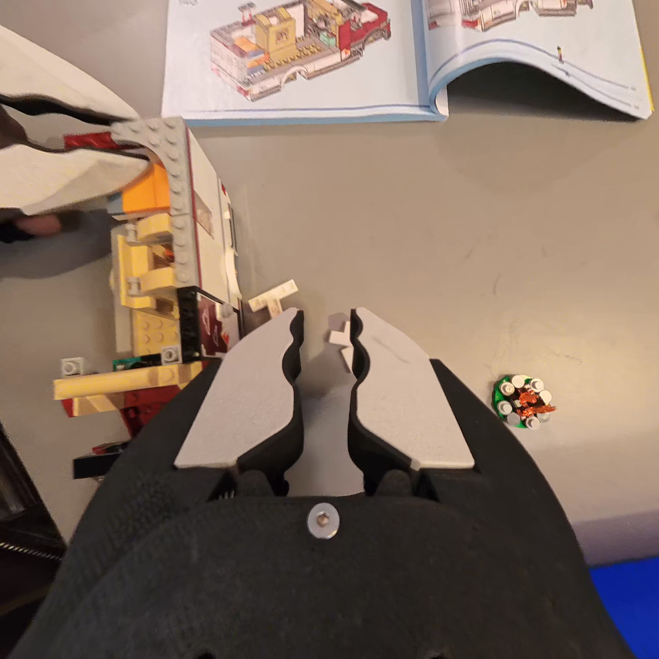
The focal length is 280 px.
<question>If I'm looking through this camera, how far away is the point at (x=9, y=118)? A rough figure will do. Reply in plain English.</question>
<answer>In this image, the depth of the point at (x=9, y=118) is roughly 15 cm.</answer>
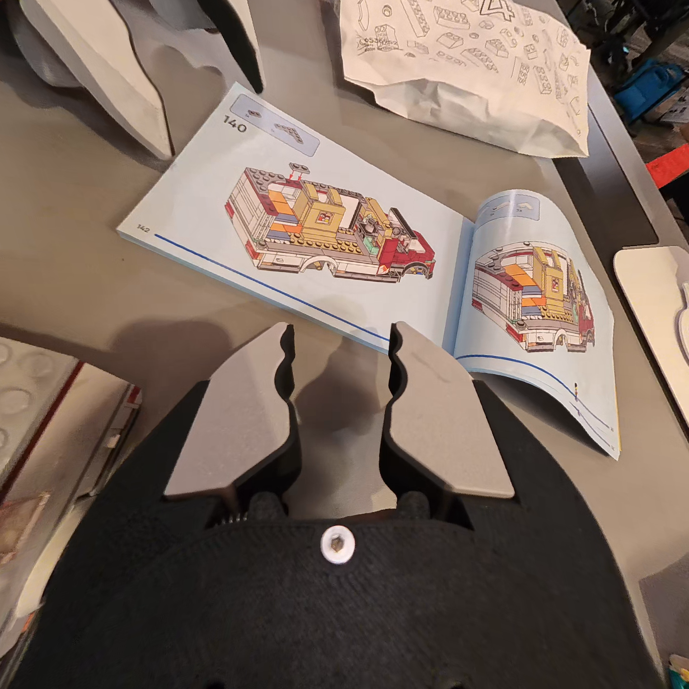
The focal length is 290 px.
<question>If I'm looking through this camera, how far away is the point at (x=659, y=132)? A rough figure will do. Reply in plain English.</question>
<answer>In this image, the depth of the point at (x=659, y=132) is roughly 283 cm.</answer>
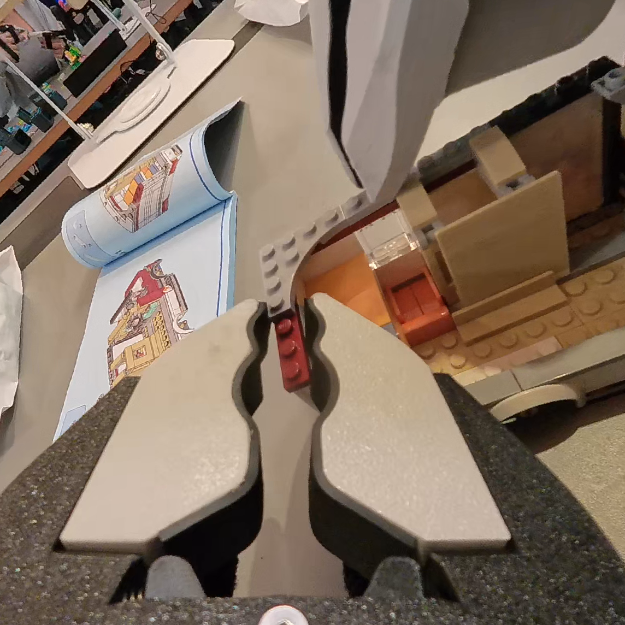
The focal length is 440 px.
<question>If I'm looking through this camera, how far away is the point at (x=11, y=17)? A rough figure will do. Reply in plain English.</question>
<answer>In this image, the depth of the point at (x=11, y=17) is roughly 157 cm.</answer>
